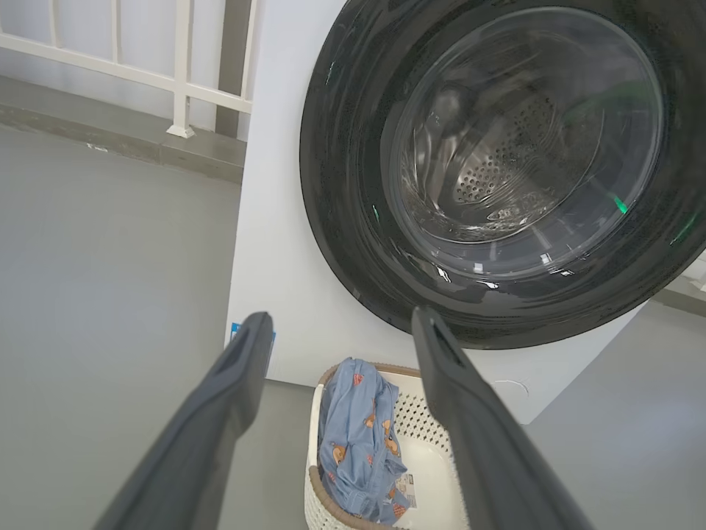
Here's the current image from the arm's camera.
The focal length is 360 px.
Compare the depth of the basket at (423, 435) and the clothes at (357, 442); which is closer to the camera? clothes
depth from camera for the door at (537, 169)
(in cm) 44.9
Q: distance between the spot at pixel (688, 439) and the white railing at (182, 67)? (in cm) 159.1
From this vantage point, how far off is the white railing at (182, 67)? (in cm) 99.1
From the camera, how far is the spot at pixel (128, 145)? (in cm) 104.8
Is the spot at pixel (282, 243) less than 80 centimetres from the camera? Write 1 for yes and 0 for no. 1
